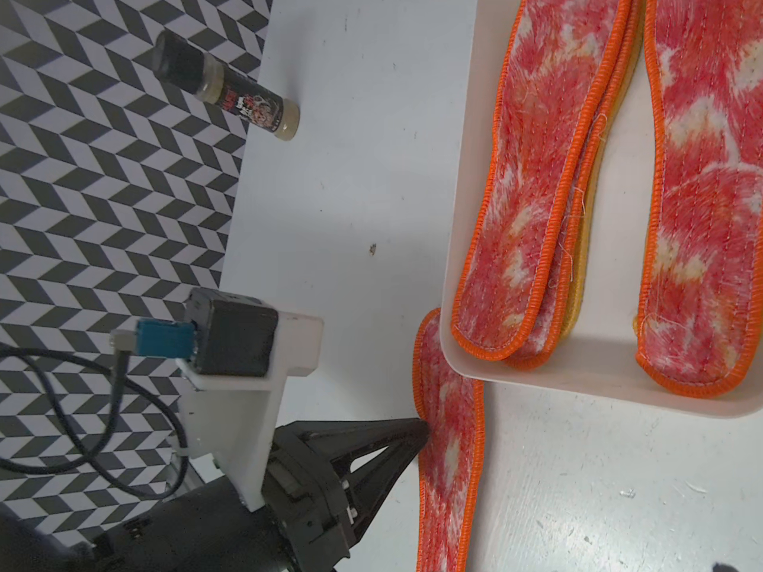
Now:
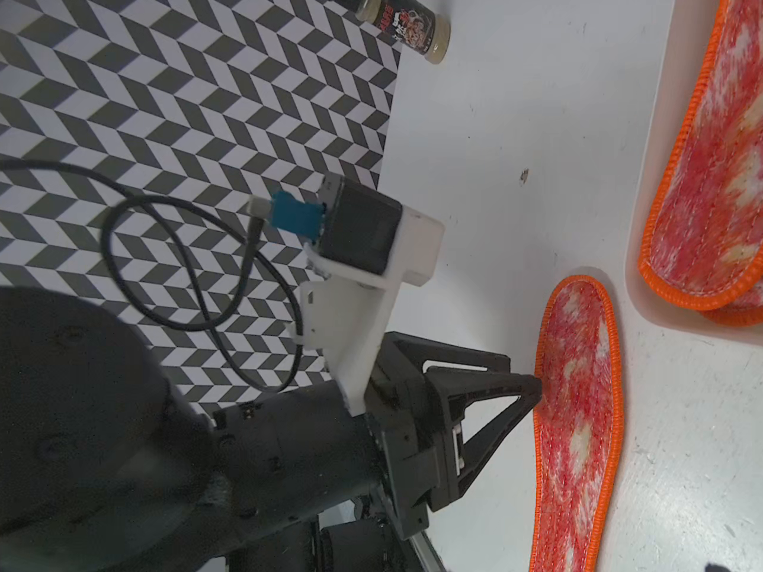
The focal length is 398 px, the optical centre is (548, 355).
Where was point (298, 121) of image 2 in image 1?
[126, 184]
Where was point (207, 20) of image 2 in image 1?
out of view
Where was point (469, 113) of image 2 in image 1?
[321, 191]
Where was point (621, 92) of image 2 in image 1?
[444, 191]
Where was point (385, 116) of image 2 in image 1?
[235, 179]
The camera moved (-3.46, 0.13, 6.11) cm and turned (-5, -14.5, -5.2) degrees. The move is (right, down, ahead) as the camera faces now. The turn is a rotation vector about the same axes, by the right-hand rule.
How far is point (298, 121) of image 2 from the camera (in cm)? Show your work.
Match in image 1: (126, 184)
Lens distortion: small, but non-square pixels can throw off triangulation
Depth ≈ 49.4 cm
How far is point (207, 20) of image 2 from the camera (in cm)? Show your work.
Match in image 1: out of view, so can't triangulate
Depth ≈ 41.7 cm
